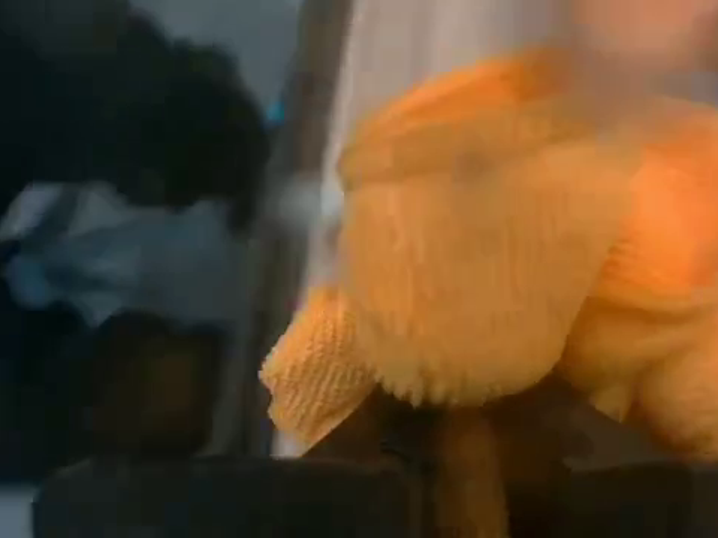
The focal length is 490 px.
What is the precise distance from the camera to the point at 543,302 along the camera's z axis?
0.240 feet

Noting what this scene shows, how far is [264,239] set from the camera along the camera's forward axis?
0.521ft

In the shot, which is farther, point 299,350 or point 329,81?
point 329,81

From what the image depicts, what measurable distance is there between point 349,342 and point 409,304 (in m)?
0.016

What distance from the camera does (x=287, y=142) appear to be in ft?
0.543

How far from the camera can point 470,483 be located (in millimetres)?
72

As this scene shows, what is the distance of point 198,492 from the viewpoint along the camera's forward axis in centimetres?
3.6

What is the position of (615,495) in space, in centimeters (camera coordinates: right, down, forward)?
(2.4, 2.1, 4.2)

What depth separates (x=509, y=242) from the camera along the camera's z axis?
7.4cm

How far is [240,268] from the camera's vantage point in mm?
159

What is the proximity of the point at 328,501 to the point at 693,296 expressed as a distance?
2.94 inches

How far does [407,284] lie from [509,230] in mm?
18

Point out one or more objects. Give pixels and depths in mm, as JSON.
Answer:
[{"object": "cloth", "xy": [434, 320], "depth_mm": 74}]

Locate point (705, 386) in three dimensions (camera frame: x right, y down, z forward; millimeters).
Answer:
(62, 21, 81)

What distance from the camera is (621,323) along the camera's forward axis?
0.263 ft

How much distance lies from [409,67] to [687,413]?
127 millimetres

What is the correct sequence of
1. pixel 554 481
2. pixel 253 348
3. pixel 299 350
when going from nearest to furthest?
pixel 554 481, pixel 299 350, pixel 253 348

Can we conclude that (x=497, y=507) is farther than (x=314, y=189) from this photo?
No
